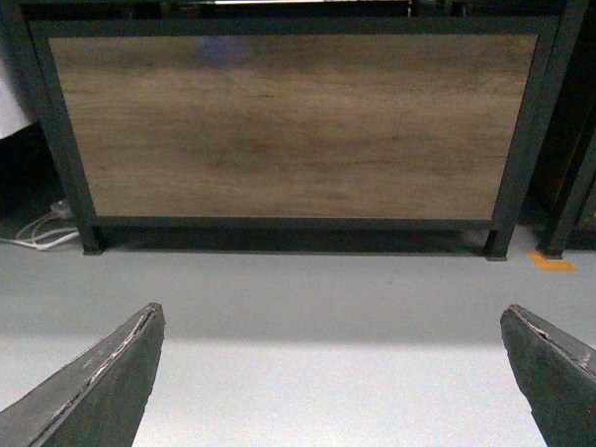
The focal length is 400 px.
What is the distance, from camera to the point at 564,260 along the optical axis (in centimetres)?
100.6

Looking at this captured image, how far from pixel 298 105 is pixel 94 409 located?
811mm

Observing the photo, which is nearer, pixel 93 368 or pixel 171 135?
pixel 93 368

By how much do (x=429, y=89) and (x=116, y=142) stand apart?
69.1 cm

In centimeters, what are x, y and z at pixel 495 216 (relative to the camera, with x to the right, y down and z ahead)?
(47.7, -1.7, 94.6)

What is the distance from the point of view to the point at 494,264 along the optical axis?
3.248ft

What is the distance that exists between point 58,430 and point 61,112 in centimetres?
96.8

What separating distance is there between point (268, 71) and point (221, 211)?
0.35m

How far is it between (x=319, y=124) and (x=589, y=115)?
1.960 ft

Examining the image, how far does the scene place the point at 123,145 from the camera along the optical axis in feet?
2.92

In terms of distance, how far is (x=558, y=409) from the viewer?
8.0 centimetres

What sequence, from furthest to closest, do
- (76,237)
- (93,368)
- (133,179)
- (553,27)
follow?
1. (76,237)
2. (133,179)
3. (553,27)
4. (93,368)

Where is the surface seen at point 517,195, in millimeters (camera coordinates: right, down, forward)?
(513, -65, 916)

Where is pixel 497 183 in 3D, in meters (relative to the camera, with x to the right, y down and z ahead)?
(0.459, -0.093, 0.901)

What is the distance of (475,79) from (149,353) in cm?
86.6

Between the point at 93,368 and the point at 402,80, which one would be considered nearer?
the point at 93,368

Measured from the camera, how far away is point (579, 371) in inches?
2.94

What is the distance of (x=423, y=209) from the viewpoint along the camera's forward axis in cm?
94.6

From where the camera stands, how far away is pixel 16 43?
2.594 ft

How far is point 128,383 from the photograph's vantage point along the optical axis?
0.267ft

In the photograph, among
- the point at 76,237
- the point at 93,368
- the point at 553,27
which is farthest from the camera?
the point at 76,237

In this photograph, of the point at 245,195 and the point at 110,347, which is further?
the point at 245,195

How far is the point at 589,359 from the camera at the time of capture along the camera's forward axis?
76mm
